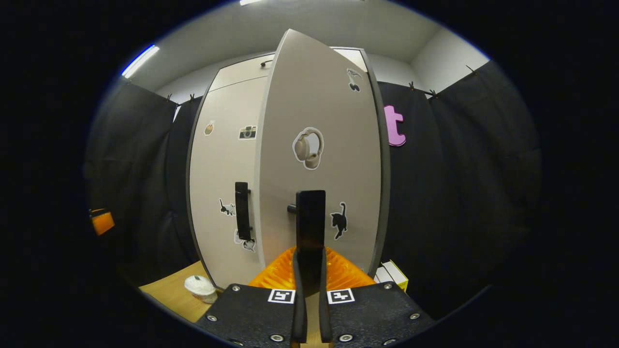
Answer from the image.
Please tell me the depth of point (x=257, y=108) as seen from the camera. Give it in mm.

Around 180 mm

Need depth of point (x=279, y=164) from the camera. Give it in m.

Around 0.158 m

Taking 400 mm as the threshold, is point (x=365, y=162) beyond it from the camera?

Nope

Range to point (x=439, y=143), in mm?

Around 551 mm

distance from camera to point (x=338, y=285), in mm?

Around 83 mm

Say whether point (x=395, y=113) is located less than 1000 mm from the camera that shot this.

Yep

